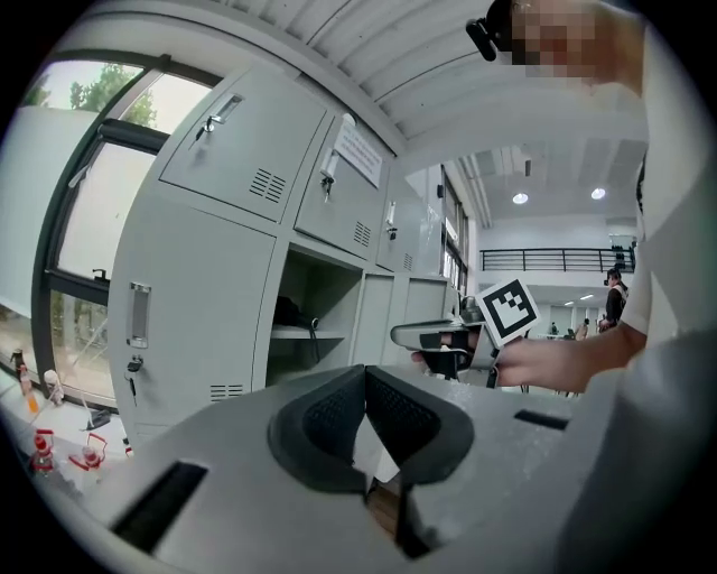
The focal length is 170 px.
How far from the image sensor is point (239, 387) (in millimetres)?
274

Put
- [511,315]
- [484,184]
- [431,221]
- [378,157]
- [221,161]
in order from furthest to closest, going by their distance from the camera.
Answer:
[484,184], [431,221], [378,157], [221,161], [511,315]

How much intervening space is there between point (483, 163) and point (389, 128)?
4073mm

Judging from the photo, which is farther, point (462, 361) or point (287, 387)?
point (462, 361)

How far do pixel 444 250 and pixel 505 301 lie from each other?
3.294 m

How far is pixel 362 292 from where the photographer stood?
0.517 meters

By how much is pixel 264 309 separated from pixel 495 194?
6.435 m

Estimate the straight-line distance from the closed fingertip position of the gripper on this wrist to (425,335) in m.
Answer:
0.113

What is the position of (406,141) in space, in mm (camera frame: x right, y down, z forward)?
(449, -1420, 1346)

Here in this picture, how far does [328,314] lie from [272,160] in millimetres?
523

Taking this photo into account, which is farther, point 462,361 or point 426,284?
point 426,284

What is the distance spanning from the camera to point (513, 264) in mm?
4537

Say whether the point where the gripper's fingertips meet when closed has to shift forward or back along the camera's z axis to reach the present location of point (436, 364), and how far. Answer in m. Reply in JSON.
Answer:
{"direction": "forward", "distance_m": 0.110}

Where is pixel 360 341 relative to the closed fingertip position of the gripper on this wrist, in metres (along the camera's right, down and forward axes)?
(-0.009, 0.118, 0.392)

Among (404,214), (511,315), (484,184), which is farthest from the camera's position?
(484,184)

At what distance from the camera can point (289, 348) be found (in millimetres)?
748

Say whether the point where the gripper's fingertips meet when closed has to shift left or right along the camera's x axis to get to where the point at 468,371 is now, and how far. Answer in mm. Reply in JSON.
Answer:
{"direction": "right", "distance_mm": 130}

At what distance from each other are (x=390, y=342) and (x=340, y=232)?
1.097 feet

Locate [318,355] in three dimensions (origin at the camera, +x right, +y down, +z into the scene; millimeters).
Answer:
(-166, 282, 634)

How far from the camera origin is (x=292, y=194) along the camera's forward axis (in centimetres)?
34.7

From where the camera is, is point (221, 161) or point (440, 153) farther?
point (440, 153)

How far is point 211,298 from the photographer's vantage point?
245 mm

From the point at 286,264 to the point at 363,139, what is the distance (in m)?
0.589

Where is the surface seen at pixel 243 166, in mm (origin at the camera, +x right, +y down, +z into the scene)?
(-239, -244, 263)

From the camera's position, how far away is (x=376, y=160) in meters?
0.543

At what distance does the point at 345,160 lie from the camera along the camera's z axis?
436 millimetres

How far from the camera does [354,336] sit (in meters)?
0.503
